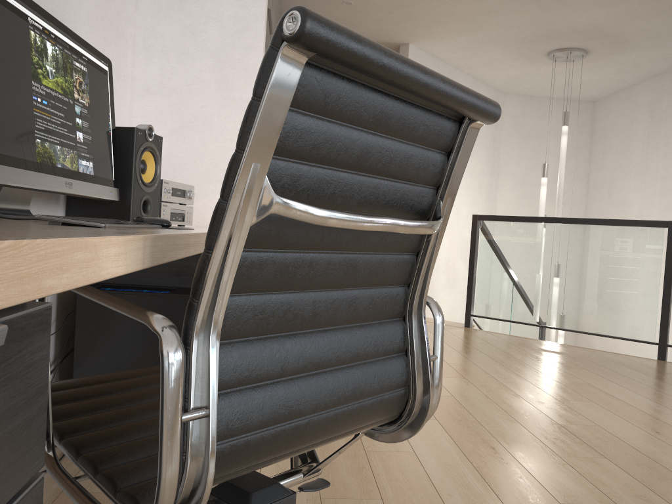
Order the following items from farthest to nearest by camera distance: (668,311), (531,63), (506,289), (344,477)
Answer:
(531,63), (506,289), (668,311), (344,477)

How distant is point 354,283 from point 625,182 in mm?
6906

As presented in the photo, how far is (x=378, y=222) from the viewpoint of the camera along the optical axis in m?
0.76

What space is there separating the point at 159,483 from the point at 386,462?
148 cm

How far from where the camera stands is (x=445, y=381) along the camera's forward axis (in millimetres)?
3148

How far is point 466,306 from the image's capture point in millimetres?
5158

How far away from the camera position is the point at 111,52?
7.87ft

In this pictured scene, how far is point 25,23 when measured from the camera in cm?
138

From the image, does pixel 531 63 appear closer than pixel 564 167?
No

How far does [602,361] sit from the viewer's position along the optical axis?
158 inches

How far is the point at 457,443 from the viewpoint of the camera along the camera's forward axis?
2.20 metres

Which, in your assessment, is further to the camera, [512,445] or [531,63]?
[531,63]

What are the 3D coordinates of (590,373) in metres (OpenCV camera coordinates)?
(1.56, 0.75, 3.58)

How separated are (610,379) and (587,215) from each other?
4.69m

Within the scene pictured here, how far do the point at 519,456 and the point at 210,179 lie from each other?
1795mm

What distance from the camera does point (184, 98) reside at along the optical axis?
2752mm

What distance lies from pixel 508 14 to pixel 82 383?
4.90 meters

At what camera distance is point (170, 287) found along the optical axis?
2.13 m

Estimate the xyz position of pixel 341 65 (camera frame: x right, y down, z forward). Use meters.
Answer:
(0.01, -0.22, 0.69)

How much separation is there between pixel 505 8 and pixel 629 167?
301 centimetres

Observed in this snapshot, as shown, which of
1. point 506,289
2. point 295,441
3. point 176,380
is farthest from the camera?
point 506,289

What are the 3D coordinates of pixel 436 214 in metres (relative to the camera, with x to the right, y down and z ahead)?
(0.16, -0.06, 0.95)

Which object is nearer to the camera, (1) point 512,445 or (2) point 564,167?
(1) point 512,445
